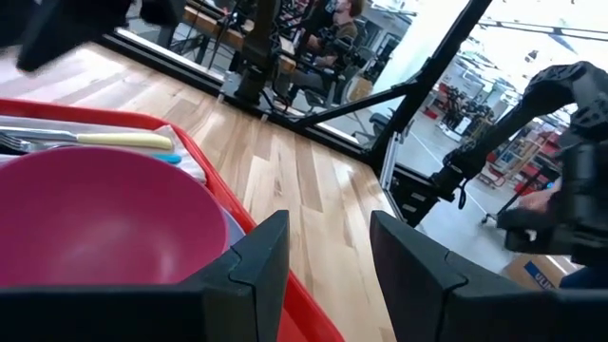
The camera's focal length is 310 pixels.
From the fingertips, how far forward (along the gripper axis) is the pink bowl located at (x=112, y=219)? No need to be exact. 14 centimeters
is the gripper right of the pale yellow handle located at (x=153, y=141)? yes
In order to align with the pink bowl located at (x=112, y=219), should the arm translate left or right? left
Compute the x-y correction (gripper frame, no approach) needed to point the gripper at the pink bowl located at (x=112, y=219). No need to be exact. left: 18 centimeters, down: 7 centimeters
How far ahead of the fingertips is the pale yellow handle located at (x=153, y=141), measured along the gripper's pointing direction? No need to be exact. 28 centimeters
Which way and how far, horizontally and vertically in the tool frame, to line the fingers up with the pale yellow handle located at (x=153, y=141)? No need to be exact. left: 20 centimeters, down: 4 centimeters
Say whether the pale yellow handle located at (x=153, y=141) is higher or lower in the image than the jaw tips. higher
